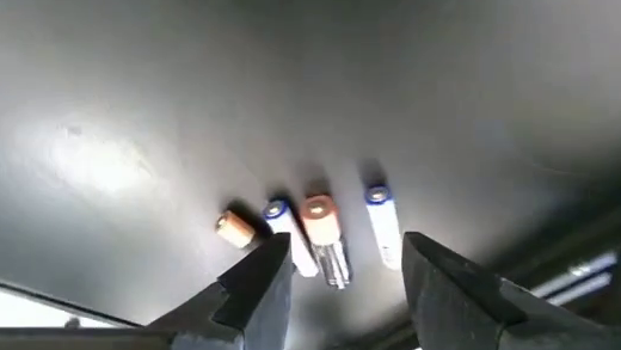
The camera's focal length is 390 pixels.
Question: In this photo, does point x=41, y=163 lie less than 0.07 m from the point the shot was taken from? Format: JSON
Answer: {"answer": false}

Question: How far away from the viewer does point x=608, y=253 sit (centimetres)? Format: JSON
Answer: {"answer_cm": 15.5}

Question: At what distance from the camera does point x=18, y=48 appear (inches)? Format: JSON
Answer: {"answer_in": 4.5}

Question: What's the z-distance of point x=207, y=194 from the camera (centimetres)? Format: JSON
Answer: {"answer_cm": 15.6}

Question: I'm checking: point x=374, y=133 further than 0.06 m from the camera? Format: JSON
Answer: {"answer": true}

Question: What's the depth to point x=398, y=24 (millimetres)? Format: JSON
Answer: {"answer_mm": 110}

